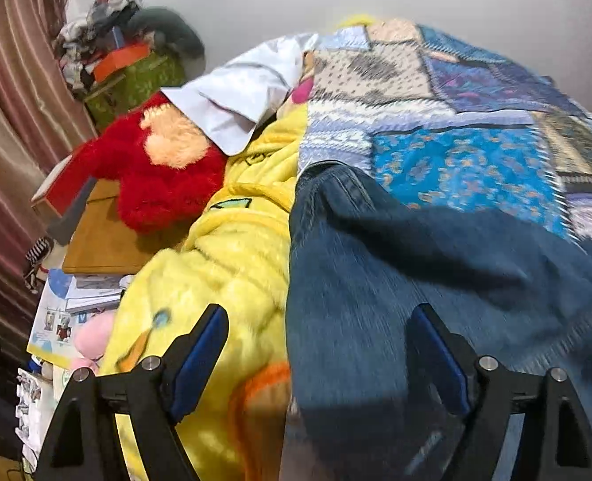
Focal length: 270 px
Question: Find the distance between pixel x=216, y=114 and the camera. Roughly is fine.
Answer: About 41 centimeters

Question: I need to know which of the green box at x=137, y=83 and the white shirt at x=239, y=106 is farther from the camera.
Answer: The green box

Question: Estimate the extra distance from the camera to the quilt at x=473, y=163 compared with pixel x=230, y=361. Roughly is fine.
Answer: About 14 centimeters

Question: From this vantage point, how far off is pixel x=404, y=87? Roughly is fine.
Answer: About 42 centimeters

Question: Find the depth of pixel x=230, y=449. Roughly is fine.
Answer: About 12 centimeters

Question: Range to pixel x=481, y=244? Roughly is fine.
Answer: About 13 centimeters

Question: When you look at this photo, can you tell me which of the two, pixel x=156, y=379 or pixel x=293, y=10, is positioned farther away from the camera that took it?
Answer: Pixel x=293, y=10

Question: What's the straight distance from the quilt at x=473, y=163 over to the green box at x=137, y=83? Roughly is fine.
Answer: About 134 centimeters

